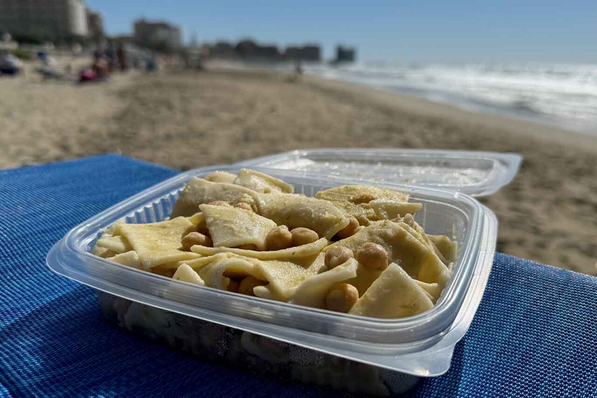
[INFO] distance camera to the yellow pasta piece @ 267,254: 20 cm
[INFO] distance camera to pixel 460,319: 17 cm
[INFO] distance camera to pixel 548,326: 23 cm
